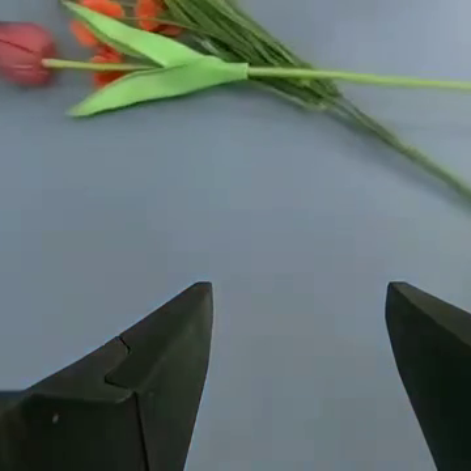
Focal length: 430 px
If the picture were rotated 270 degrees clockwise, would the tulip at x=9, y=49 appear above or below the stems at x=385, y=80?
Below
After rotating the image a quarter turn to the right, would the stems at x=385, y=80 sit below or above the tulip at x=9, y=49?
Below
